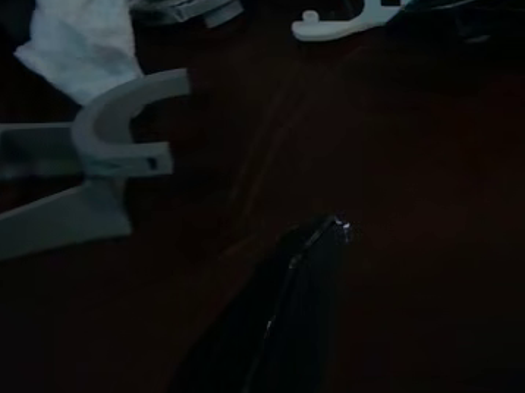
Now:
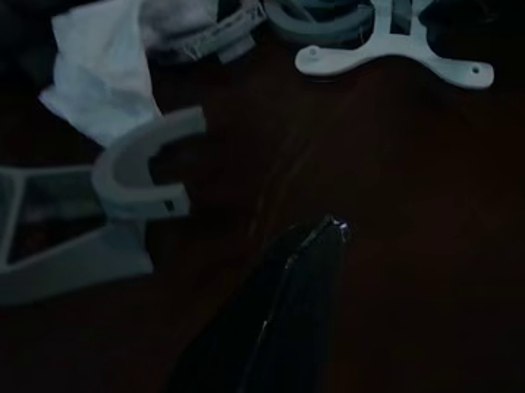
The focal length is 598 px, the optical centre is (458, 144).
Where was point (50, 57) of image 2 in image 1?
[28, 12]
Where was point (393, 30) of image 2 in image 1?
[384, 2]
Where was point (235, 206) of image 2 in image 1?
[218, 170]
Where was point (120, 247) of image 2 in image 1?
[99, 205]
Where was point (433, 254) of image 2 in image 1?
[418, 225]
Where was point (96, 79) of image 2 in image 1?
[76, 35]
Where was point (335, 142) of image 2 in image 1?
[321, 112]
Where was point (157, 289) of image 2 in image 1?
[136, 250]
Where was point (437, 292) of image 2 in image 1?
[422, 262]
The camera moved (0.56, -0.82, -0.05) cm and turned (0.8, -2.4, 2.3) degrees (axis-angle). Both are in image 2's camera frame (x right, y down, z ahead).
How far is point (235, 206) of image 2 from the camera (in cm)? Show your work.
Same point in image 1: (218, 170)
Lens distortion: small
Without the rotation = (218, 170) rotated by (-0.8, 2.4, -2.3) degrees = (248, 187)
Disparity in y = 187 - 206 = -19 px
Pixels from centre = 187 - 144 = 43 px
Depth = (focal length × move down - pixels from centre × move ahead) / disparity = (598 × (-0.82) - 43 × (-0.05)) / (-19) = (-490.36 - (-2.15)) / (-19) = -488.21 / (-19) = 25.7 cm
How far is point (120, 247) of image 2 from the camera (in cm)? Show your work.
Same point in image 1: (99, 205)
Lens distortion: small
Without the rotation = (99, 205) rotated by (-0.8, 2.4, -2.3) degrees = (135, 225)
Disparity in y = 225 - 247 = -22 px
Pixels from centre = 225 - 144 = 81 px
Depth = (focal length × move down - pixels from centre × move ahead) / disparity = (598 × (-0.82) - 81 × (-0.05)) / (-22) = (-490.36 - (-4.05)) / (-22) = -486.31 / (-22) = 22.1 cm
